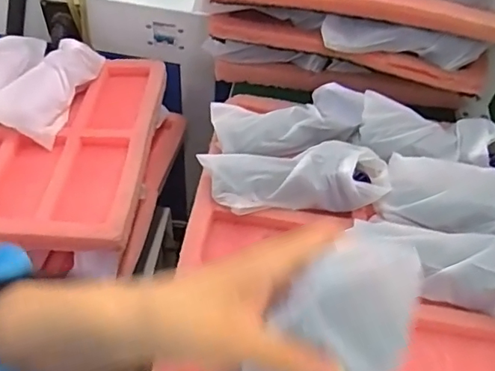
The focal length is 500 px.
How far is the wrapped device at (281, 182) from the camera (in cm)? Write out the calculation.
Opposite edges: (211, 189), (388, 171)
Actual size: about 18.0 cm
Size in the image = sqrt((388 - 211)^2 + (189 - 171)^2) = 178 px
Depth = focal length * actual size / size in the image = 500 * 18.0 / 178 = 50.6 cm
